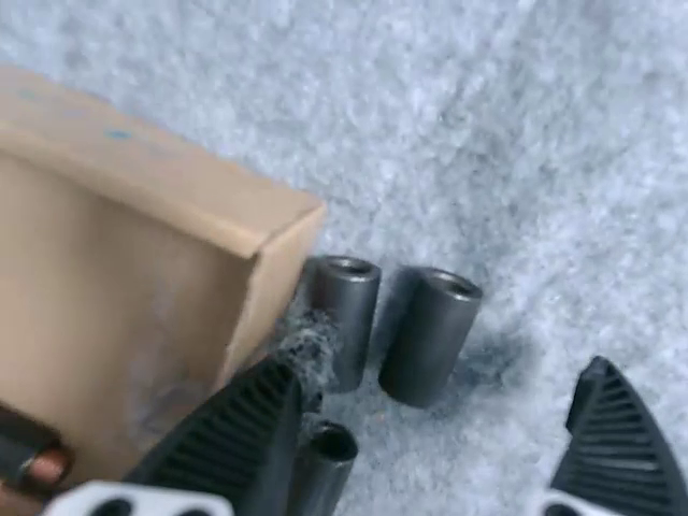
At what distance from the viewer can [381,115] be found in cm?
13.9

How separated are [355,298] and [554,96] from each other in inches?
2.96

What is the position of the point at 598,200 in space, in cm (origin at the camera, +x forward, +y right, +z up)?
(13.1, 6.5, 1.6)

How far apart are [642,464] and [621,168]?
3.04 inches

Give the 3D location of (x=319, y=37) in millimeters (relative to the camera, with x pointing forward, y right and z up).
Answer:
(138, -10, 63)

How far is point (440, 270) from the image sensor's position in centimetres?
14.3

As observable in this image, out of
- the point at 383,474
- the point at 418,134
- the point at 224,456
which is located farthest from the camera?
the point at 383,474

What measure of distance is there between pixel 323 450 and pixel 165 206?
0.084 m

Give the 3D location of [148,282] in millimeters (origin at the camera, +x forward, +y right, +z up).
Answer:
(158, -68, -8)

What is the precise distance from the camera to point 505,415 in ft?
0.490

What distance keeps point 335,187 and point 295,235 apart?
3.0cm

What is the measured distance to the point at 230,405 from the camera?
98 millimetres

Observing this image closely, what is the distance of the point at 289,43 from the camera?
140 mm

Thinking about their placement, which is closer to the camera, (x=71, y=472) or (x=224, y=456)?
(x=224, y=456)

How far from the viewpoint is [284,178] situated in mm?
148

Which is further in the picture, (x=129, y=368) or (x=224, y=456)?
(x=129, y=368)

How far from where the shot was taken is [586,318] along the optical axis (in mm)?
138

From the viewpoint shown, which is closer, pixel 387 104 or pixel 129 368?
pixel 387 104

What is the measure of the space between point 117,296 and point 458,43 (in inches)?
5.19

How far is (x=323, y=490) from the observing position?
0.140m

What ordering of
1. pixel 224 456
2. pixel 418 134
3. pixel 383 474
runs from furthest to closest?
pixel 383 474 > pixel 418 134 > pixel 224 456

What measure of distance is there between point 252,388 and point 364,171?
7.1cm

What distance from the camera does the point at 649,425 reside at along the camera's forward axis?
9.1 centimetres
